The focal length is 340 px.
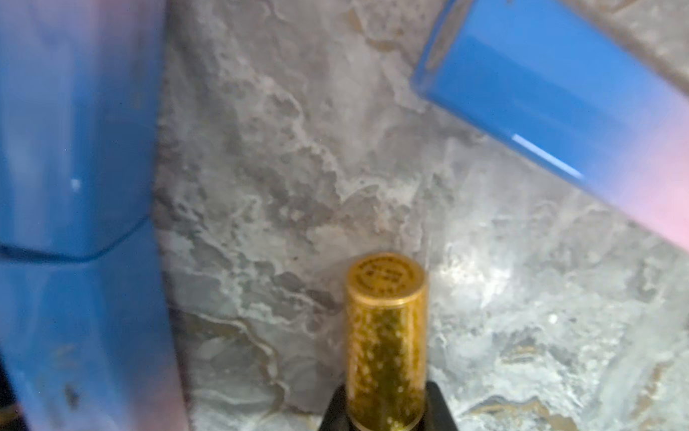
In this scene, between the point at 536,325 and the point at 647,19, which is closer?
the point at 647,19

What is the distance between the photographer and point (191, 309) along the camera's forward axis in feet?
0.275

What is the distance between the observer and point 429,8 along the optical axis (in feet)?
0.191

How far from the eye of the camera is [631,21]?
5.8 cm

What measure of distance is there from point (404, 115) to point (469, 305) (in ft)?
0.158

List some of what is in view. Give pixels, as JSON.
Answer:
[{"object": "slick gold lipstick", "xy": [386, 327]}]

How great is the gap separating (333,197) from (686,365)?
4.66 inches

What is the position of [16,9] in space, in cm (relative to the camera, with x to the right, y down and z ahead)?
(-3.8, -2.3, 4.5)

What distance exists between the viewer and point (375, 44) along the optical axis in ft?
0.199

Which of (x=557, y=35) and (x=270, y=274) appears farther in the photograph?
(x=270, y=274)

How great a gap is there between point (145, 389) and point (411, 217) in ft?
0.211

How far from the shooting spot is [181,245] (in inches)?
3.04

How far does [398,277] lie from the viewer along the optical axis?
7.0cm

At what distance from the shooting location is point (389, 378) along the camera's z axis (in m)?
0.071

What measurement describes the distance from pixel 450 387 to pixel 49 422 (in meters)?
0.089

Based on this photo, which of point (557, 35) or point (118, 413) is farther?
point (118, 413)

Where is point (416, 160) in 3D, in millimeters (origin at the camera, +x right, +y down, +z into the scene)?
(15, -11, 69)

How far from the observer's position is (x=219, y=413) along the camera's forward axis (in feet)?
0.318
